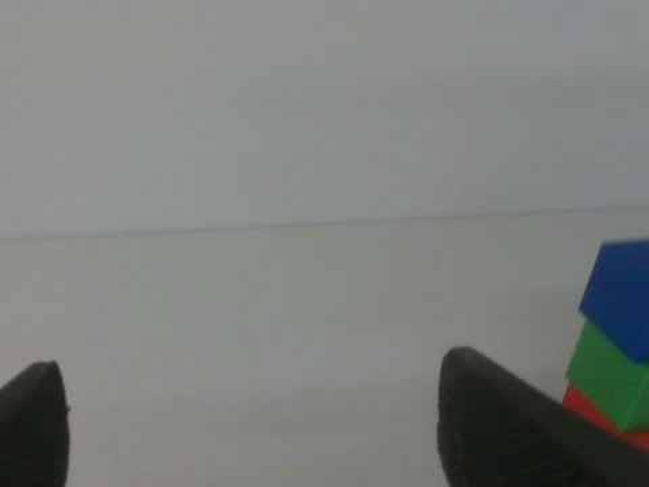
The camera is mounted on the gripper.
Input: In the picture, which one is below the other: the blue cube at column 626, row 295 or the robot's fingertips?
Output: The robot's fingertips.
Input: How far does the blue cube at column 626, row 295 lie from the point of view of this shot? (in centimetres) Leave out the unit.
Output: 32
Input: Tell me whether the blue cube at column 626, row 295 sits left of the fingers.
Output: No.
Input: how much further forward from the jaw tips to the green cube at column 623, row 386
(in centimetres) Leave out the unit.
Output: 18
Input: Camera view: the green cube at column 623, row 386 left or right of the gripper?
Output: right
